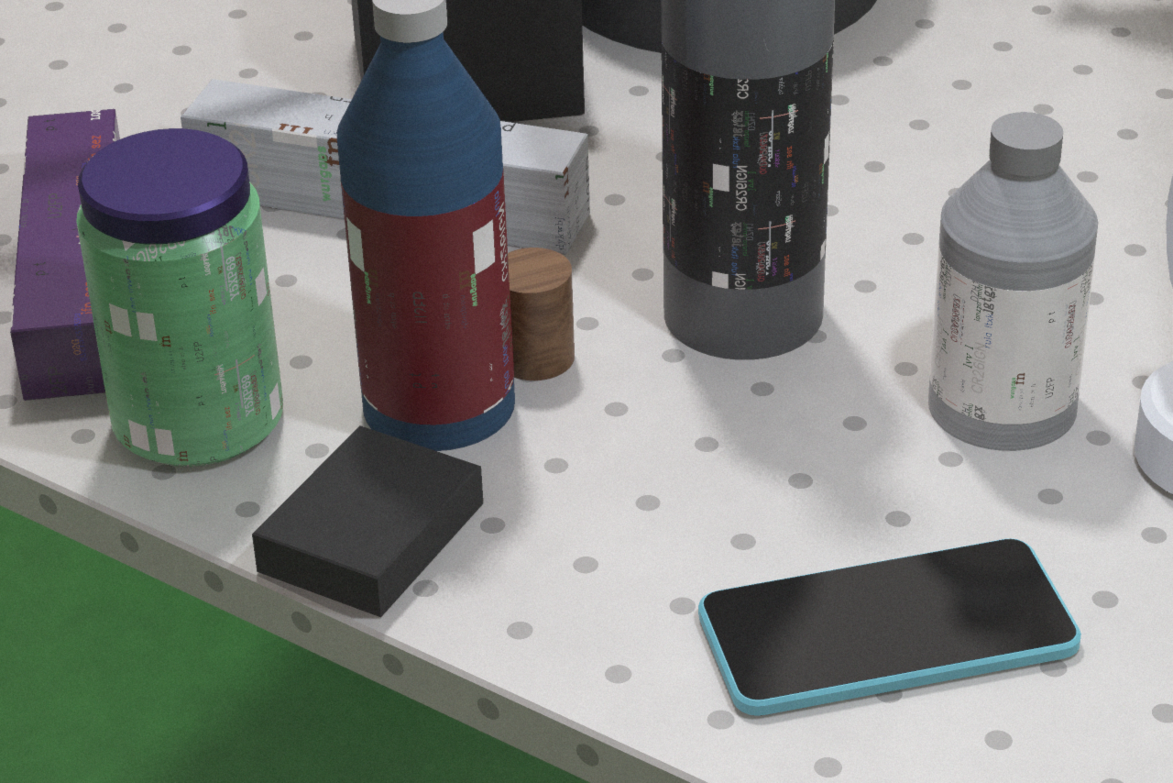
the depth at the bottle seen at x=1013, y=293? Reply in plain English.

The range from the camera to the bottle seen at x=1013, y=293 is 1104mm.

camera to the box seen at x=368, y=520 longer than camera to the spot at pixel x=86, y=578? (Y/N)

N

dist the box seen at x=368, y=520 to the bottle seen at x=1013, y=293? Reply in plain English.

The real-world distance between the box seen at x=368, y=520 and the bottle seen at x=1013, y=293 is approximately 288mm.

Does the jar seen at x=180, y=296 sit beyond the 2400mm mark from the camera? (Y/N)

N

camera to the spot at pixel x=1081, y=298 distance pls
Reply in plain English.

The z-distance from the camera to the spot at pixel x=1081, y=298 is 1120mm.

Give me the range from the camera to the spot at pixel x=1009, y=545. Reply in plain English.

The estimated depth of the spot at pixel x=1009, y=545 from the camera is 1091mm.

